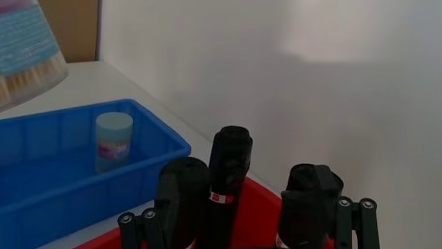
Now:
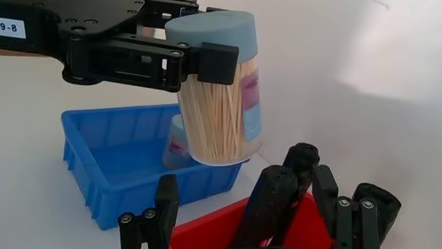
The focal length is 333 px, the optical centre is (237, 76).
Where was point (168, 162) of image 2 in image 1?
[100, 167]
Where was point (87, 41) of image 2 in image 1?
moved
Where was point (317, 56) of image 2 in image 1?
[257, 27]
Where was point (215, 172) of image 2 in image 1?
[147, 171]
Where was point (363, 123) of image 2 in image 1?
[312, 94]
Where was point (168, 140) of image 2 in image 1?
[96, 143]
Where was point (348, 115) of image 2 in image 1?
[296, 87]
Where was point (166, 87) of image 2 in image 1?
moved
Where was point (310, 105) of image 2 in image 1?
[256, 83]
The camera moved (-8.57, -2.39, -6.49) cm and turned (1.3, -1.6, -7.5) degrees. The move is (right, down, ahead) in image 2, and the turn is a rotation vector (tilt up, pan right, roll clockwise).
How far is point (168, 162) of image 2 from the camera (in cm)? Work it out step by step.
Match in image 1: (100, 167)
Lens distortion: small
Without the rotation = (100, 167) rotated by (-1.3, 1.6, 7.5) degrees = (99, 156)
Shift in x = 99 - 168 = -69 px
Pixels from centre = 99 - 237 = -138 px
Depth = (focal length × move right - pixels from centre × move ahead) / shift = (333 × (-8.57) - (-138) × (-6.49)) / (-69) = (-2853.81 - 895.62) / (-69) = -3749.43 / (-69) = 54.3 cm
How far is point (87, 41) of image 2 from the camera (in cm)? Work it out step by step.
Match in image 1: it moved, so can't triangulate
Depth ≈ 14.3 cm
